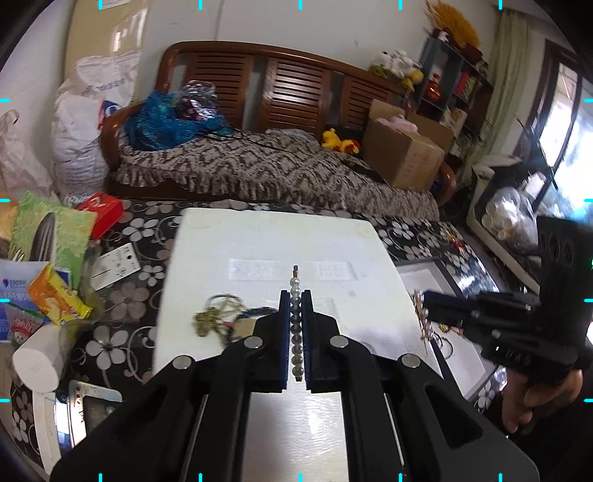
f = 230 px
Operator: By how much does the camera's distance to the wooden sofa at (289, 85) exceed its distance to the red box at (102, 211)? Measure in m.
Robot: 0.762
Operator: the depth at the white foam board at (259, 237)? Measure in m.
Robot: 0.281
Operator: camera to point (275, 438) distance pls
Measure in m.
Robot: 0.126
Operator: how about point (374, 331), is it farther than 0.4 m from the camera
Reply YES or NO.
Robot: NO
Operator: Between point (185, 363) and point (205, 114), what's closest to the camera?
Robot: point (185, 363)
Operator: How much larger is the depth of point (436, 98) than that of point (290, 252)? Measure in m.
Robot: 0.920
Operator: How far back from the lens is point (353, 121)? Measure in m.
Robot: 1.217
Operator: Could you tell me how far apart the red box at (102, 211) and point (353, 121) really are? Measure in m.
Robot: 1.346
